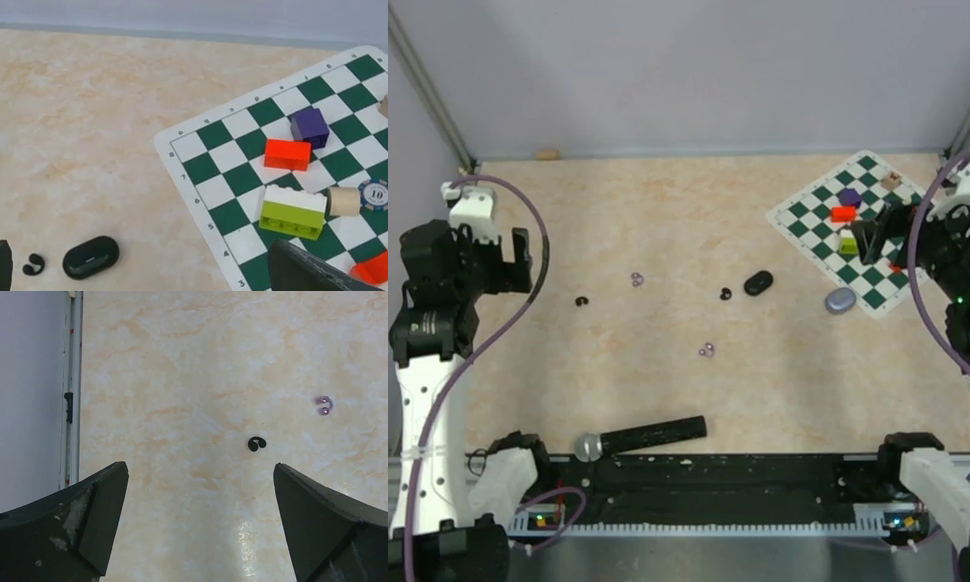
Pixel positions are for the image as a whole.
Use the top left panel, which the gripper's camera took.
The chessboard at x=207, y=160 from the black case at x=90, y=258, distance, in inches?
I'd say 7.5 inches.

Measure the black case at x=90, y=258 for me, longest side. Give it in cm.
6.6 centimetres or so.

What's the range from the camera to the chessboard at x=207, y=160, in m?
0.542 metres.

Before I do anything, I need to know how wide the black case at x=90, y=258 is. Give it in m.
Probably around 0.037 metres.

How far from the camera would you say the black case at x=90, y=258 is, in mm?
Its depth is about 479 millimetres.

